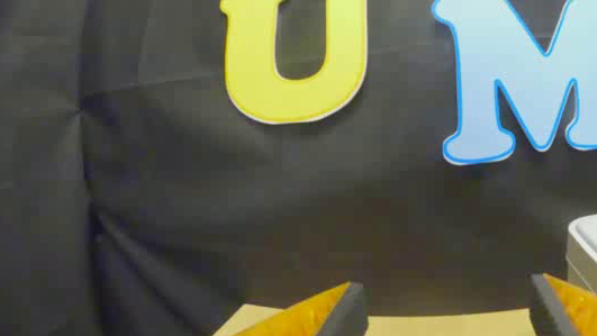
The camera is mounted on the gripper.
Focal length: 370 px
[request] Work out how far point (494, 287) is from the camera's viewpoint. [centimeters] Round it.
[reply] ~59cm
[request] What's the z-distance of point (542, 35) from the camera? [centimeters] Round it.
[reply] ~48cm
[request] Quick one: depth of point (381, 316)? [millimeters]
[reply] ~688mm
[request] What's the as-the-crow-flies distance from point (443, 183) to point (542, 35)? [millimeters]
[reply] ~359mm
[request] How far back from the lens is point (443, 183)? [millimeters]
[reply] ~591mm
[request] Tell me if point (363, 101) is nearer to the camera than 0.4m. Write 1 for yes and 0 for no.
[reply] 0
